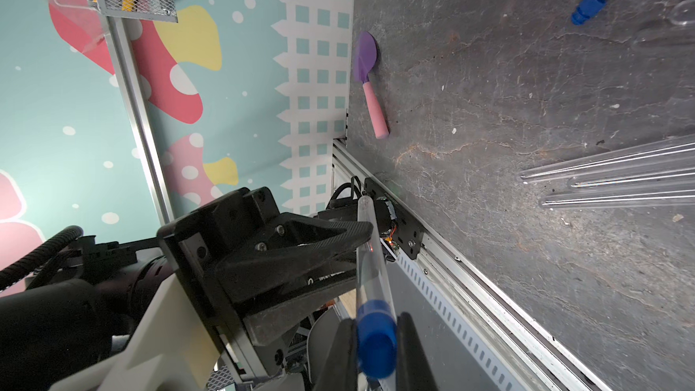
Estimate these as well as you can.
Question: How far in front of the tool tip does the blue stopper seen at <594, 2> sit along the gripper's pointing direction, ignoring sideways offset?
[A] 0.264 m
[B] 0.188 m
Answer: B

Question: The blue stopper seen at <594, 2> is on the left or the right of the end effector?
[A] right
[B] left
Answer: A

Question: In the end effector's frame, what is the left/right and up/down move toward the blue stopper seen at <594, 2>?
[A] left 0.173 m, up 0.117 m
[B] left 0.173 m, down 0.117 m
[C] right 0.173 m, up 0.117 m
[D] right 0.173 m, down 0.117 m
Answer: C

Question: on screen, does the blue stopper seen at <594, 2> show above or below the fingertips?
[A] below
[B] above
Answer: B

